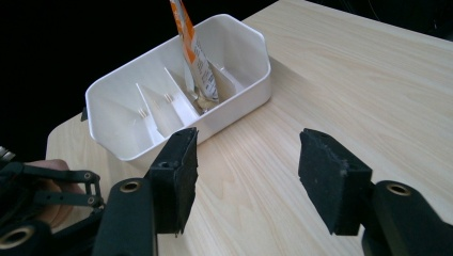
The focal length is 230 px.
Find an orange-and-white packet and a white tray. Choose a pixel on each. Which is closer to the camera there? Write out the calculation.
Orange-and-white packet: at (197, 59), depth ≈ 25.8 cm
White tray: at (251, 100), depth ≈ 30.8 cm
Depths: 25.8 < 30.8
Closer: orange-and-white packet
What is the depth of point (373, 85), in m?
0.297
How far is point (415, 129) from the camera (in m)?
0.244
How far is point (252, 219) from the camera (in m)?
0.238
